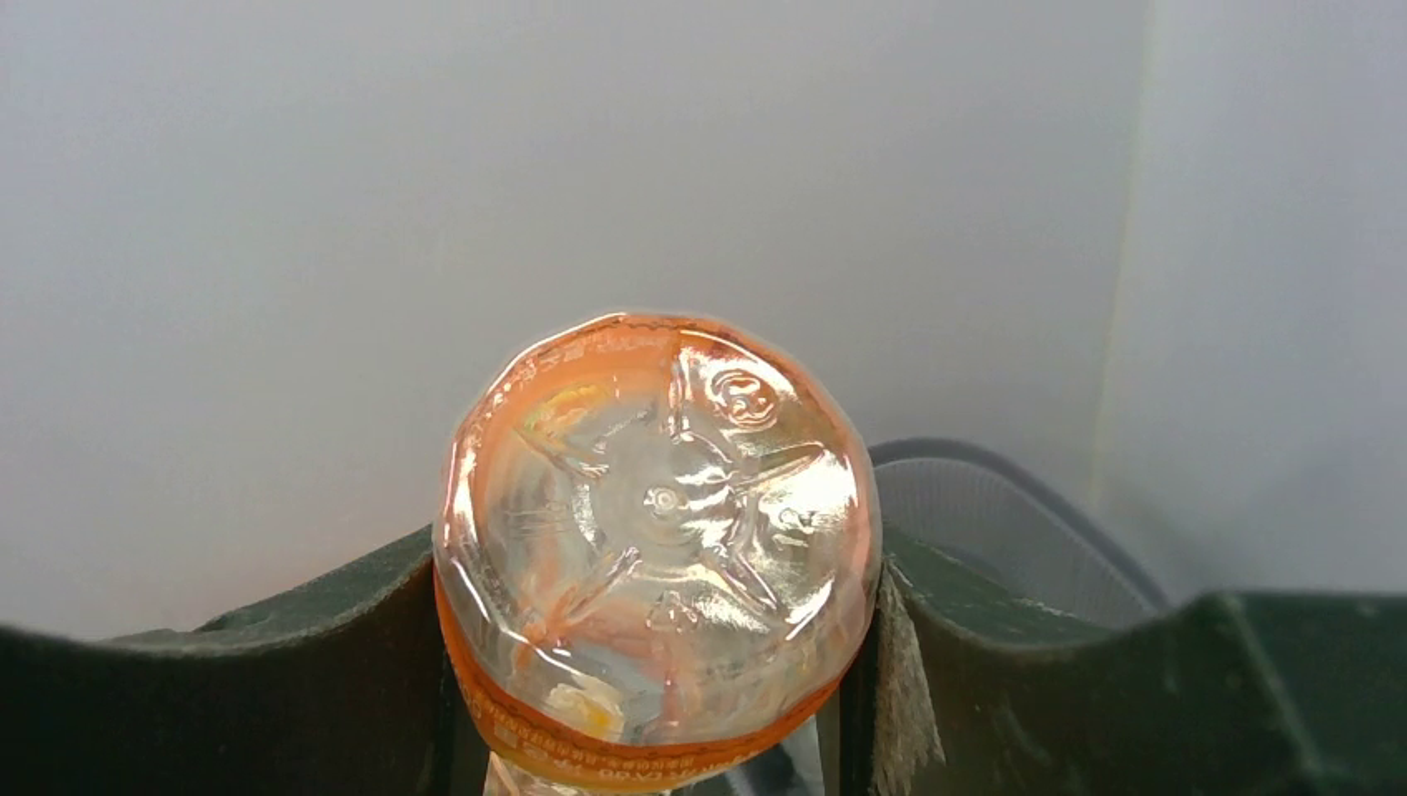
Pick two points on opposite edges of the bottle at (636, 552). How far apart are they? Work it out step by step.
True size: about 5.8 cm
Edge pixels: (435, 556), (880, 548)
Size in pixels = sqrt((880 - 435)^2 + (556 - 548)^2) = 445 px
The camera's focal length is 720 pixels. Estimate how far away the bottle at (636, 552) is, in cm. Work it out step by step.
Depth = focal length * true size / size in pixels = 720 * 5.8 / 445 = 9.4 cm
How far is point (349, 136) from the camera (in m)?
0.412
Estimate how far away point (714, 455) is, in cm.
9.2
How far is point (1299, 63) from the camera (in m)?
0.322
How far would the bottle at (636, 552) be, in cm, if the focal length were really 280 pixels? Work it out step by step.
Depth = focal length * true size / size in pixels = 280 * 5.8 / 445 = 3.6 cm
